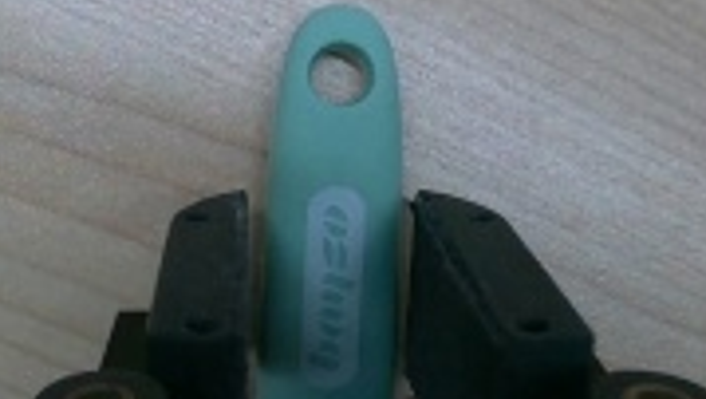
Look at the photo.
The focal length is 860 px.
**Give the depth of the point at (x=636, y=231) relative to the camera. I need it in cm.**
11.8 centimetres

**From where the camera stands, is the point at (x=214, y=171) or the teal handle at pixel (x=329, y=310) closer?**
the teal handle at pixel (x=329, y=310)

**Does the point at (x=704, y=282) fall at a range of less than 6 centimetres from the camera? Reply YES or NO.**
NO

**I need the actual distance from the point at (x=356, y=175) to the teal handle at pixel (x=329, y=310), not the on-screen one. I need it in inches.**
0.6 inches

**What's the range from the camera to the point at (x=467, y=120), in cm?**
11.5 centimetres

